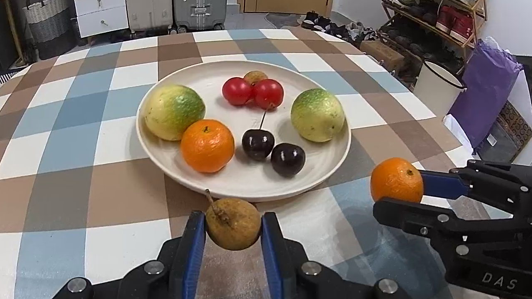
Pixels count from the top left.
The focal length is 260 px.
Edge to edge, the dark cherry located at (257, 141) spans 3.0 centimeters.
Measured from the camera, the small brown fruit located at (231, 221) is 11.4 centimeters away.
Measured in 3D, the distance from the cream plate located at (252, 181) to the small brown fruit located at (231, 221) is 12.0 centimeters.
